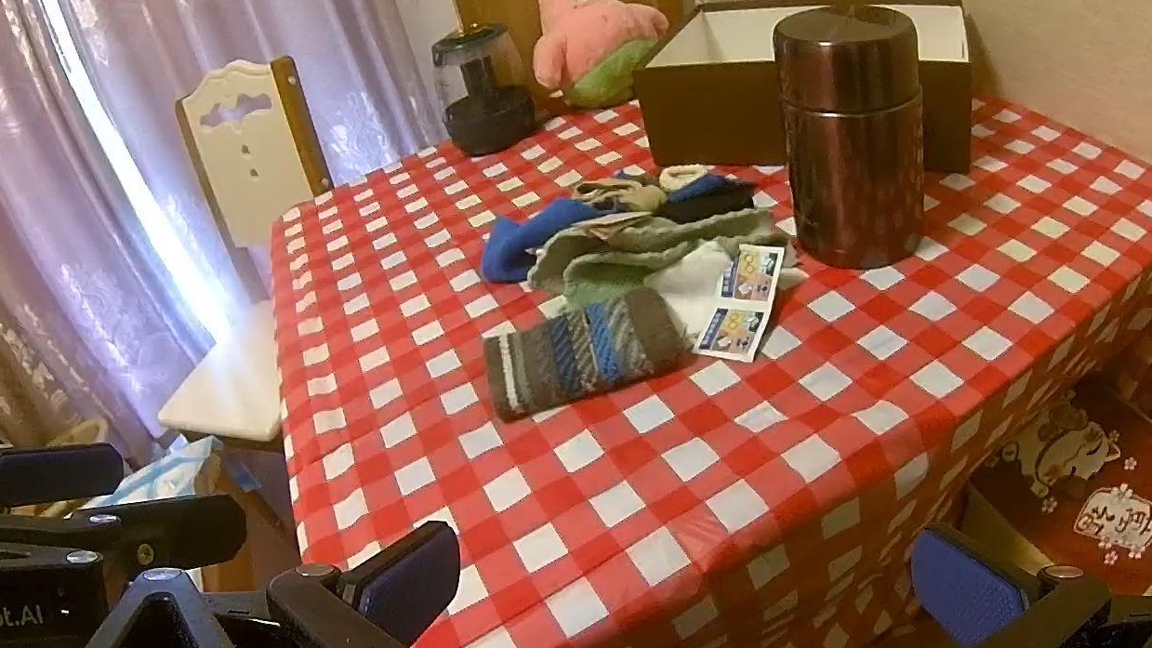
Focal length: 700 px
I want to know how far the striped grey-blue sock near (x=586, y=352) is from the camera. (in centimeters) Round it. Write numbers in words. fifty-one centimetres
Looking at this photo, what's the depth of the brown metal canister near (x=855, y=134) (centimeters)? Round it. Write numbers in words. forty-seven centimetres
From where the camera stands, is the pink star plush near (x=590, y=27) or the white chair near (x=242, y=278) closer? the pink star plush
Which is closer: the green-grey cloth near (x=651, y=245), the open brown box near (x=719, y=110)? the green-grey cloth
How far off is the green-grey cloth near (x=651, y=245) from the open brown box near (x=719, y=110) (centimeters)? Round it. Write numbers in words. twenty-two centimetres
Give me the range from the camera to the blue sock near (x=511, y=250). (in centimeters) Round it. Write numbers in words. sixty-one centimetres
